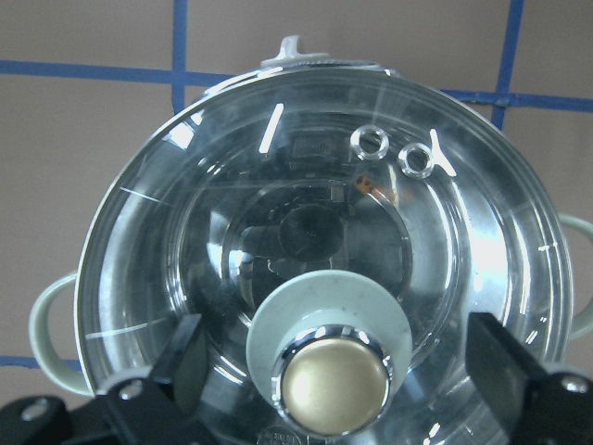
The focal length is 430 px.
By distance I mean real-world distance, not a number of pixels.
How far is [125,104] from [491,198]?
26.4 cm

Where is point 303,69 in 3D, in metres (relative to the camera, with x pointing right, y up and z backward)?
(0.000, 0.067, -0.193)

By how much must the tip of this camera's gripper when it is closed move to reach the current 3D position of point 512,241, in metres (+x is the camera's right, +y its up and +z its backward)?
(0.091, 0.029, -0.053)

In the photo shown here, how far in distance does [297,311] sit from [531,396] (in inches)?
3.33

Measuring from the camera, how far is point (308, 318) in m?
0.162

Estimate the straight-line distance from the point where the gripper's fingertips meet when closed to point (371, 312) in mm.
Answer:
17

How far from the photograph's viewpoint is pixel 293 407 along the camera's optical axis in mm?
153

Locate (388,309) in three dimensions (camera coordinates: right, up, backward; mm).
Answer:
(34, -35, -172)

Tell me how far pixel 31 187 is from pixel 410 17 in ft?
1.031

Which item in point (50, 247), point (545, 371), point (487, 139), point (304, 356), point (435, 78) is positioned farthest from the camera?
point (50, 247)

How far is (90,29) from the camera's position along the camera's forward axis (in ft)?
1.032

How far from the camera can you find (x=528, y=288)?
0.214m

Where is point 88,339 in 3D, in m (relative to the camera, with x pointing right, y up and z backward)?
(-0.103, -0.057, -0.207)

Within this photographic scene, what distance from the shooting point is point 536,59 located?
32.0 centimetres

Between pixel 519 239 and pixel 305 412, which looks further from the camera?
pixel 519 239

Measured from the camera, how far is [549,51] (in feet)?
1.046

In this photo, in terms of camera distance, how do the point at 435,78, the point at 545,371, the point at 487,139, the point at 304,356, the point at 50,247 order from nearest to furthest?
the point at 545,371 → the point at 304,356 → the point at 487,139 → the point at 435,78 → the point at 50,247

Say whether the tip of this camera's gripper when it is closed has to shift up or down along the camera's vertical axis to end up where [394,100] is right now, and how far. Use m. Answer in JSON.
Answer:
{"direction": "up", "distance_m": 0.094}

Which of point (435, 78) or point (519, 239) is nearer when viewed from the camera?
point (519, 239)

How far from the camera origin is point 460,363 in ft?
0.786

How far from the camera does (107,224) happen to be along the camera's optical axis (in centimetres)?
20.0

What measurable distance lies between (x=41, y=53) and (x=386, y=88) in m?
0.269

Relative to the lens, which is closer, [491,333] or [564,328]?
[491,333]

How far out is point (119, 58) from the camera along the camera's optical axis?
12.54 inches

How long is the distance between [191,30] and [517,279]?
0.271 m

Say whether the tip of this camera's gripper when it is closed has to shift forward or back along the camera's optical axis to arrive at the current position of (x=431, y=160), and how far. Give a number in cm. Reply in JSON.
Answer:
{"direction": "forward", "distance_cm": 5.6}

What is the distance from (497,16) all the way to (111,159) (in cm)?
30.6
